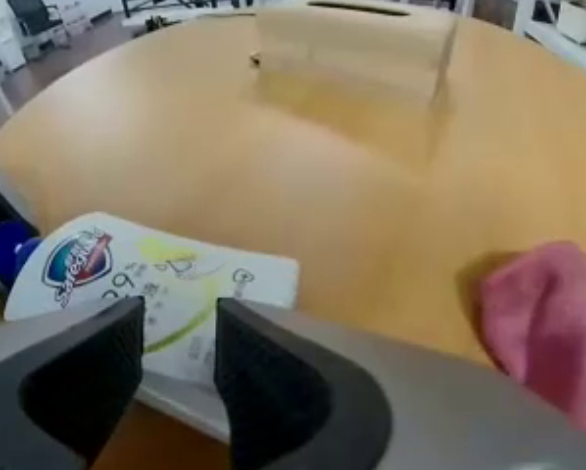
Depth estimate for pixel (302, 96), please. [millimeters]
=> Depth: 311 millimeters.
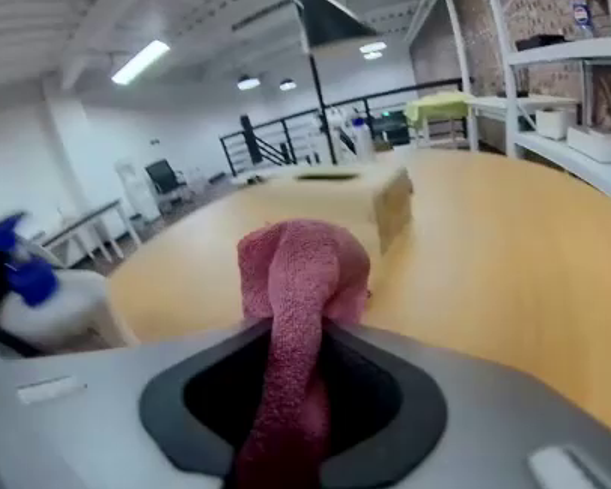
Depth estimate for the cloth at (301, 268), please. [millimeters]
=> Depth: 105 millimeters.
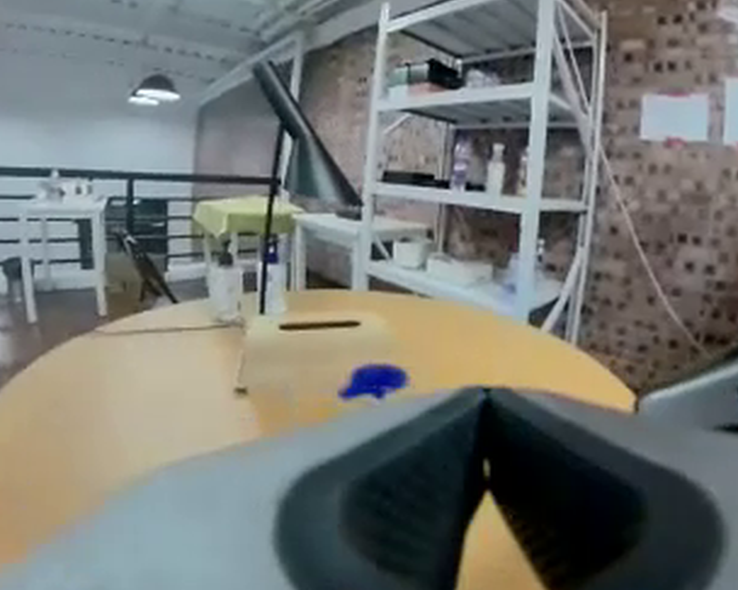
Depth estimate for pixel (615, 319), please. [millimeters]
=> Depth: 1432 millimeters.
